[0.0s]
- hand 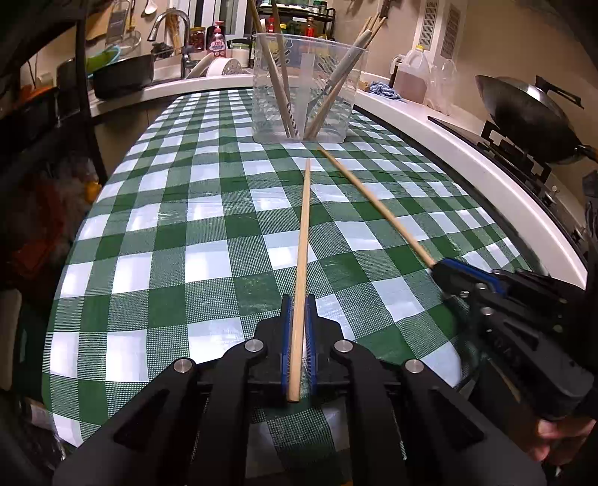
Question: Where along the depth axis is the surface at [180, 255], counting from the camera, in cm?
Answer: 14.5 cm.

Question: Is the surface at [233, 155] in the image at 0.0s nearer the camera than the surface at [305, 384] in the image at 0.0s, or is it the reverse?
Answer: The surface at [305, 384] in the image at 0.0s.

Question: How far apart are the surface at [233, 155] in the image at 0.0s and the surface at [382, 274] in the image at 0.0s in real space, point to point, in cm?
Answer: 21.2 cm.

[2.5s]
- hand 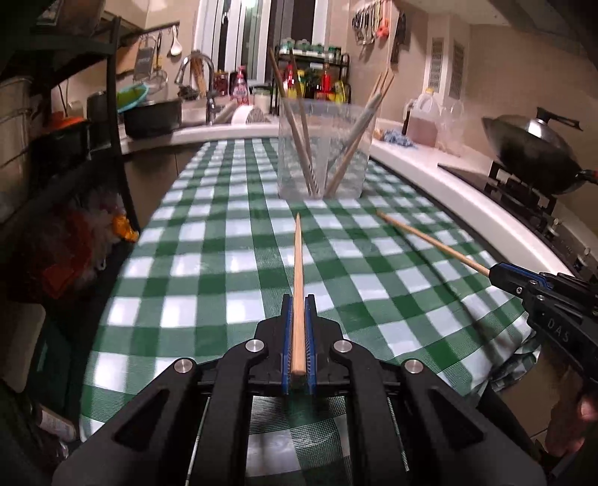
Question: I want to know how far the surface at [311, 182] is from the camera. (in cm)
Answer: 34.4 cm.

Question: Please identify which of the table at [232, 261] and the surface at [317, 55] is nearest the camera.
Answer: The table at [232, 261].

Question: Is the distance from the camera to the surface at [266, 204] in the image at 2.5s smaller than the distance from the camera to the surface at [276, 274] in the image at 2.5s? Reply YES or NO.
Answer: NO.

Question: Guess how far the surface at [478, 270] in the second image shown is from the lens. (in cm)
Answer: 16.8 cm.

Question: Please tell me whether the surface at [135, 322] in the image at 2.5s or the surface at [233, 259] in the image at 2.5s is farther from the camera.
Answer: The surface at [233, 259] in the image at 2.5s.

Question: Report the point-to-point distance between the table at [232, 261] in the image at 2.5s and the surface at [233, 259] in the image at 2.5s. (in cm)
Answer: 0.3 cm.

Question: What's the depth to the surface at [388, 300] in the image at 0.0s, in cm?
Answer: 13.8 cm.

